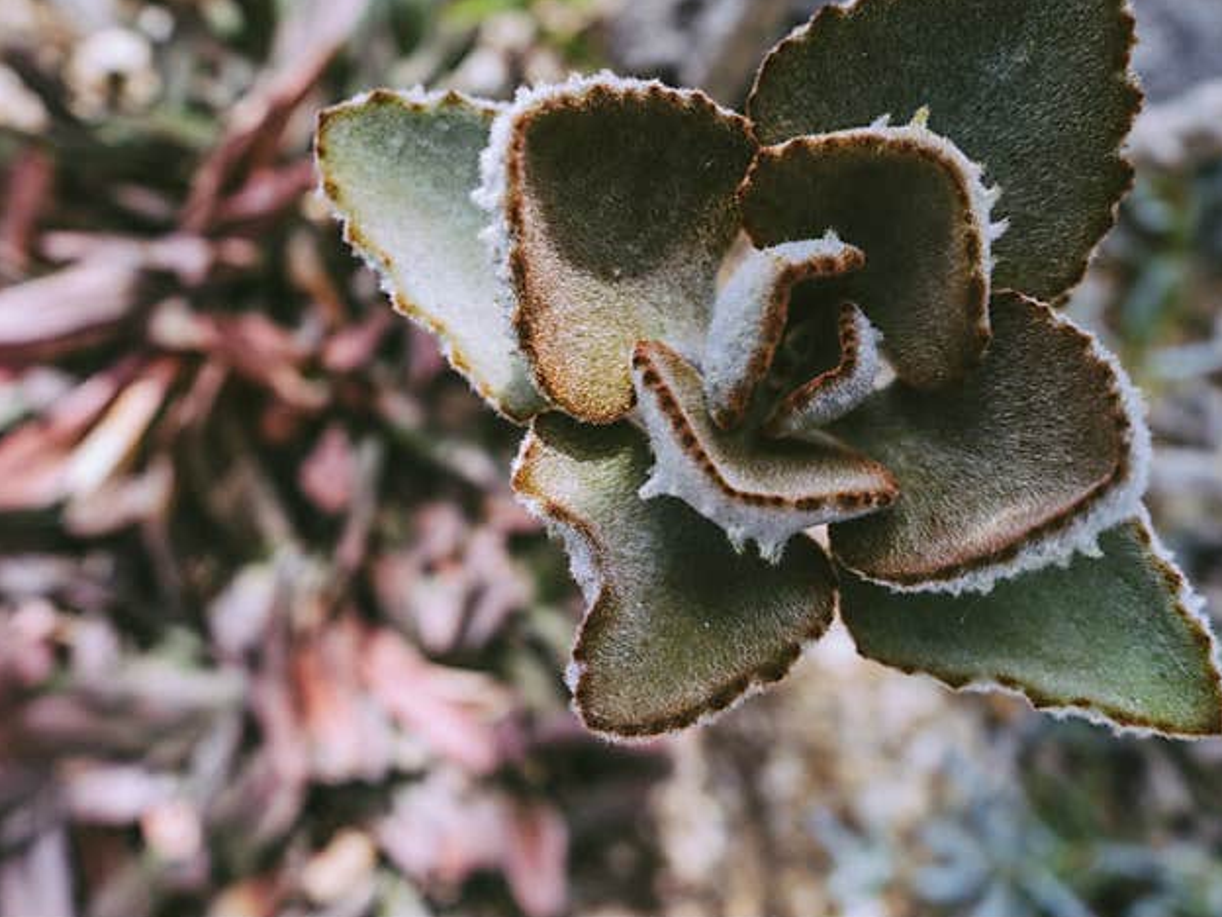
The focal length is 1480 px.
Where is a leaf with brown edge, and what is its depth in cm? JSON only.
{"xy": [987, 79], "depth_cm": 21.5}
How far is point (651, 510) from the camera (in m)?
0.21
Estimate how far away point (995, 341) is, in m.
0.22
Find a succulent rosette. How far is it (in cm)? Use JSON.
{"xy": [819, 341], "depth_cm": 22.6}
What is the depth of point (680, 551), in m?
0.21
